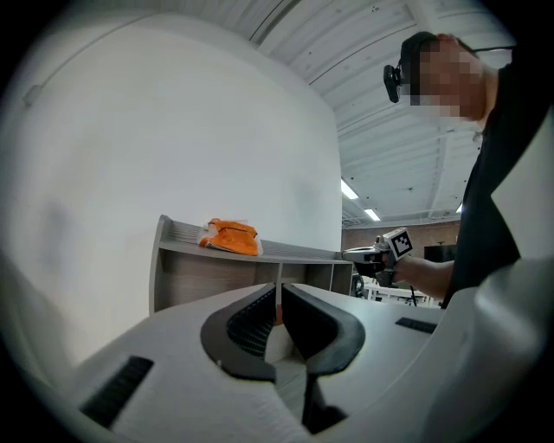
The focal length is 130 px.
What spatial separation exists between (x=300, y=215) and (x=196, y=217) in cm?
45.8

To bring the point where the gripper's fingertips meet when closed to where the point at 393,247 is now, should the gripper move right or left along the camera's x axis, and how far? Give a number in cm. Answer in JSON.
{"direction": "right", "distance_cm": 28.2}

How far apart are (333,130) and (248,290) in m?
1.50

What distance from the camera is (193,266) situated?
0.34 metres

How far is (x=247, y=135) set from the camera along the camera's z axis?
0.49m

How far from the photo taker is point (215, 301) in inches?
2.92

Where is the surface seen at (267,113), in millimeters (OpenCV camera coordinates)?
(-52, -557, 572)

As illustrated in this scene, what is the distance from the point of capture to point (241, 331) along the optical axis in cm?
6.1

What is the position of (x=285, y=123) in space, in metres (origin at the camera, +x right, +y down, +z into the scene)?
(0.042, -0.555, 0.647)

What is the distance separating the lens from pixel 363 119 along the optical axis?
125.2cm

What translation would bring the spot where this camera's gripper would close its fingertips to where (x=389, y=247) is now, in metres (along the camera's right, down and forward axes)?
(0.281, 0.019, 0.163)

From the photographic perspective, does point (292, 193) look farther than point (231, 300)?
Yes

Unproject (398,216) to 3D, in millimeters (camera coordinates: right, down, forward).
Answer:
(4273, -115, 3655)

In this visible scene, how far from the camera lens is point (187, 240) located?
32.4 cm

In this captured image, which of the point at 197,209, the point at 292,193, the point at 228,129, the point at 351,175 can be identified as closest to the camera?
the point at 197,209

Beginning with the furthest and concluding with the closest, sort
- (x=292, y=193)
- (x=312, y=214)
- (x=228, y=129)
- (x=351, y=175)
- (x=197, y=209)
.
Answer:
(x=351, y=175), (x=312, y=214), (x=292, y=193), (x=228, y=129), (x=197, y=209)

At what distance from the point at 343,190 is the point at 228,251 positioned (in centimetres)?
247.3

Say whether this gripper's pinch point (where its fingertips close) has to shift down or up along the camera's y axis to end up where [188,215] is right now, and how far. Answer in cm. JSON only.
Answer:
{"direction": "up", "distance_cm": 6.6}

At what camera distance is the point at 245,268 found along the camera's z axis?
1.448ft

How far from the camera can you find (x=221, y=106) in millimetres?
417

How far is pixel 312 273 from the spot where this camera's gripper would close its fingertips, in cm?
57.7

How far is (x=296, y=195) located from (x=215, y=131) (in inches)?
17.77

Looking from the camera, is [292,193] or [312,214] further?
[312,214]

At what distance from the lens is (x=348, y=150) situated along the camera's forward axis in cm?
184.6

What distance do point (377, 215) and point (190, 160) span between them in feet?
16.02

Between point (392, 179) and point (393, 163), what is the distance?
0.56 m

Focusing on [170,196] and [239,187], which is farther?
[239,187]
